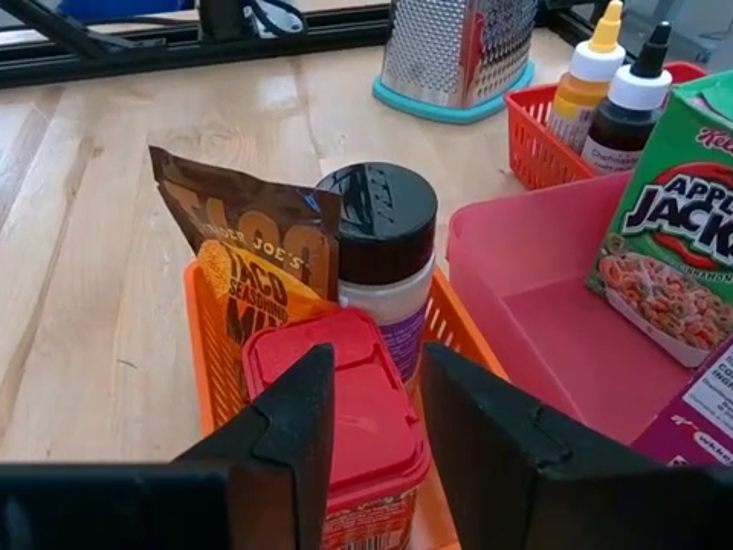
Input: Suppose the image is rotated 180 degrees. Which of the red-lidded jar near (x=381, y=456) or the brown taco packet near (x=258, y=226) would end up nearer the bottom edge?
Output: The brown taco packet.
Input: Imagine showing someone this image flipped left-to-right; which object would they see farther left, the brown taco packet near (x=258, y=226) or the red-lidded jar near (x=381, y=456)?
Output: The red-lidded jar.
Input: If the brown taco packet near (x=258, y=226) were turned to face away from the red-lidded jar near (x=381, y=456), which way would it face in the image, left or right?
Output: Left.
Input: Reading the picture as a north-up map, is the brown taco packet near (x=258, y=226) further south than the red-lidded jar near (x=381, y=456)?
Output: No.
